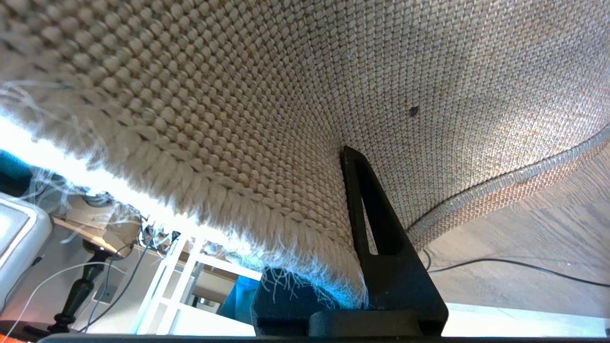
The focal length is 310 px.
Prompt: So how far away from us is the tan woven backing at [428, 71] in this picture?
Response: approx. 0.113m

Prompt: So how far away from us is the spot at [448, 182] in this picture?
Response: approx. 0.151m

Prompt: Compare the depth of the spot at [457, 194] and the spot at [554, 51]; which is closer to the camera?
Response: the spot at [554, 51]

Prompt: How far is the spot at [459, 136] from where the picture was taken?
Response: approx. 0.137m

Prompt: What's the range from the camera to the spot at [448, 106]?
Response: approx. 0.125m

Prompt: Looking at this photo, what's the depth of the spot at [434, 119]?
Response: approx. 0.128m

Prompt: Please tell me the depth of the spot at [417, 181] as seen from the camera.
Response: approx. 0.145m

